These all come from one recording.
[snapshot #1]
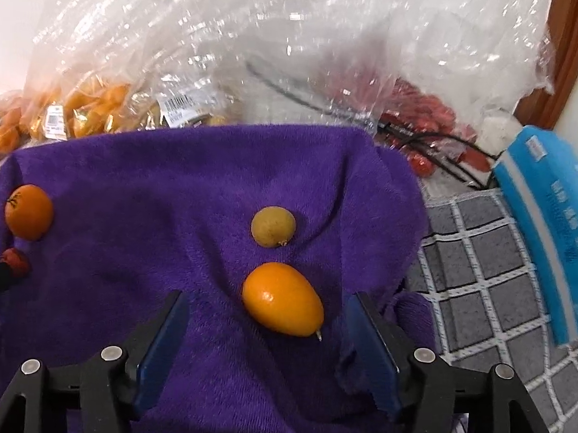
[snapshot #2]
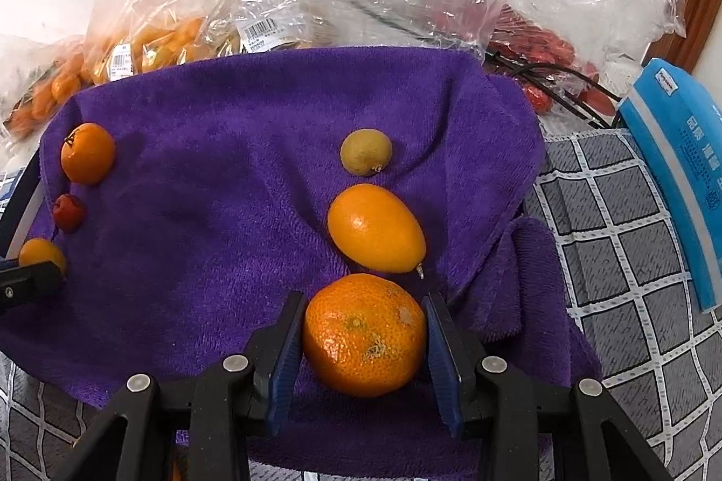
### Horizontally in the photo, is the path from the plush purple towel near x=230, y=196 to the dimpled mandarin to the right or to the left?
Right

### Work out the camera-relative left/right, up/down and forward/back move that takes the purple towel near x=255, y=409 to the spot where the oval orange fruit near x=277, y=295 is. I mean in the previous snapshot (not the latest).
1 cm right, 6 cm up, 1 cm forward

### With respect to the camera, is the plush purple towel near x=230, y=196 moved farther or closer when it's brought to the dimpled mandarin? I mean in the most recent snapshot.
Closer

